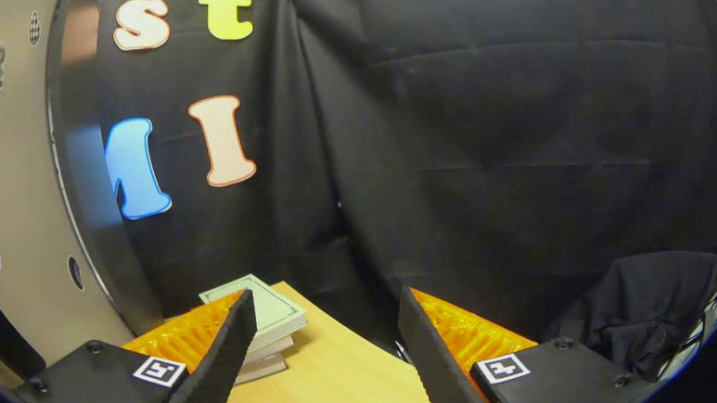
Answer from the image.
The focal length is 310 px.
Query: Check: the spot at column 290, row 72 nearer than 200cm to camera?
Result: Yes
Query: Camera-to-spot at column 496, row 144 range? I need it in cm. No need to be exact. Number only.
Result: 71
Query: Is it the spot at column 288, row 84 or the spot at column 437, row 43 that's farther from the camera?
Result: spot at column 288, row 84
